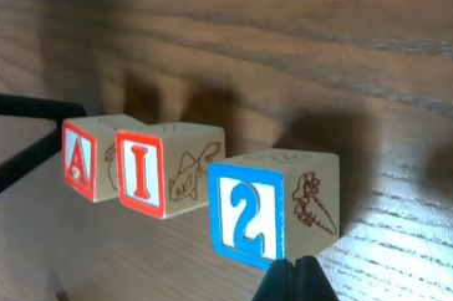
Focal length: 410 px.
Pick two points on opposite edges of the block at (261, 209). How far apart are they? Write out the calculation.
True size: about 4.0 cm
Endpoints: (209, 209), (339, 209)
Apparent size = 339 - 209 = 130 px
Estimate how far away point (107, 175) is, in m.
0.167
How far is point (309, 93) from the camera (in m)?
0.134
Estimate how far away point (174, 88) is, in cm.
17.5
